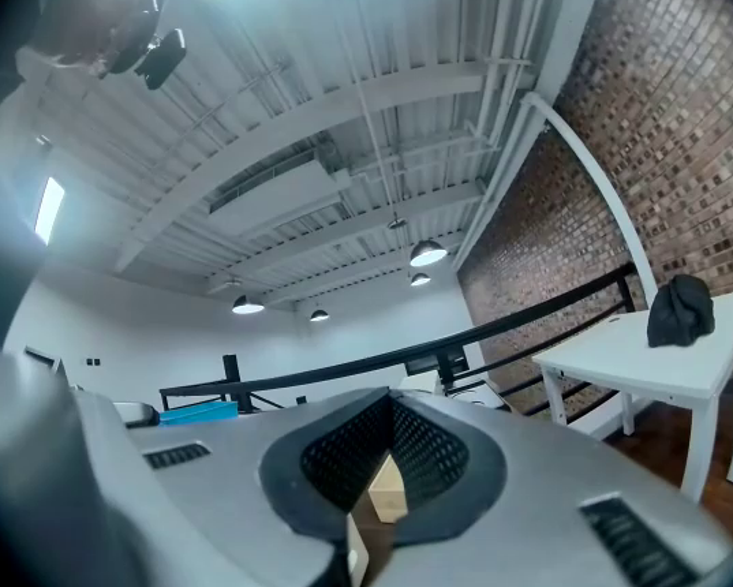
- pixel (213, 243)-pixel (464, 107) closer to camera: pixel (464, 107)
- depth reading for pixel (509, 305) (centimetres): 316
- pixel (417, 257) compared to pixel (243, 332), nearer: pixel (417, 257)
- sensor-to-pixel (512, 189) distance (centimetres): 210
